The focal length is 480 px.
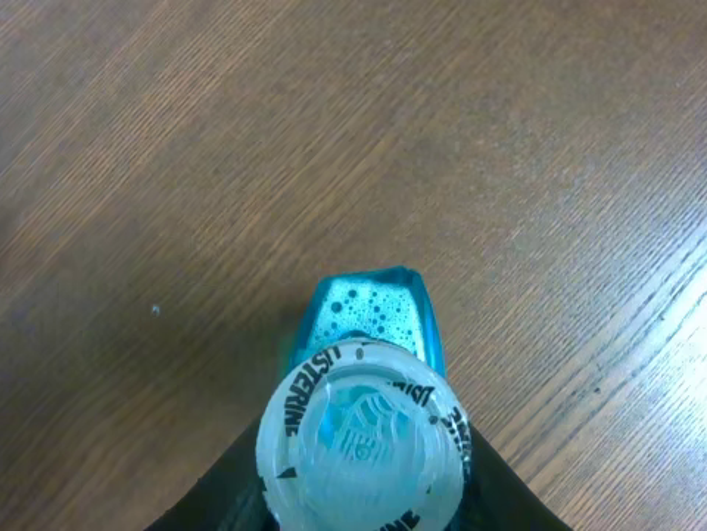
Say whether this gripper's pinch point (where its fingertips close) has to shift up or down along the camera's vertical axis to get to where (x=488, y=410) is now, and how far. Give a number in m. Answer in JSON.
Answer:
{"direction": "down", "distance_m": 0.039}

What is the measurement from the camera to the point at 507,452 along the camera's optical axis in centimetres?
23.9

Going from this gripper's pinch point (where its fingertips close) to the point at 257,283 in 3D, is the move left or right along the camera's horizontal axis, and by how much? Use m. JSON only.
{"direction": "left", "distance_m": 0.053}

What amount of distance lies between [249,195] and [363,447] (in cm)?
21.3

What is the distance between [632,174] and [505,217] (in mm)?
72

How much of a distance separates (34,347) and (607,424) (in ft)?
0.999

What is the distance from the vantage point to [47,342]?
26.1 cm

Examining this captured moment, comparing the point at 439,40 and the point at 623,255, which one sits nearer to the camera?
the point at 623,255

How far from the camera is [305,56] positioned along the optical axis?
271 mm

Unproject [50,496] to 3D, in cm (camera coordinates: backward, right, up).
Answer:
(-25.1, -15.9, -12.1)

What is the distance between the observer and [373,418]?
7.0 cm

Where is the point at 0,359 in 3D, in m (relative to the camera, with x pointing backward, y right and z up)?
(-0.261, -0.192, -0.051)

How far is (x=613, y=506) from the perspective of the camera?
0.232 m

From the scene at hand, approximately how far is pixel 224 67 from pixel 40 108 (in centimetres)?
11.0

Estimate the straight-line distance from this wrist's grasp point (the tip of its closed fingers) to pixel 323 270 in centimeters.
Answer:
16.5

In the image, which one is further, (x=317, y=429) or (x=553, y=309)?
(x=553, y=309)

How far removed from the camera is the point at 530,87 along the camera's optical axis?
261mm

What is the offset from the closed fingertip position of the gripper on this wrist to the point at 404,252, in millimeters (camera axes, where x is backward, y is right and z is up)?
(-159, 26, 41)

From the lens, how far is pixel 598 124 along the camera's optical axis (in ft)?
0.839

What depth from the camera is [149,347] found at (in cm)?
25.7

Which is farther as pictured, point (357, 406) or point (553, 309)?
point (553, 309)

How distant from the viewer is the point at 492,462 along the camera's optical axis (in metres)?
0.072

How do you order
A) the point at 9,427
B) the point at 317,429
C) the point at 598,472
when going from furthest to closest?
the point at 9,427 > the point at 598,472 > the point at 317,429

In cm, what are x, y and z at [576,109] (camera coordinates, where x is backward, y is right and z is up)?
(-25.7, 12.2, 8.5)

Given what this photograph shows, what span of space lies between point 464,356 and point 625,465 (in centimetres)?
9.5

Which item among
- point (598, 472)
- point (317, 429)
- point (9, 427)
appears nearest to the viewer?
point (317, 429)

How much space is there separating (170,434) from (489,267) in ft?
0.620
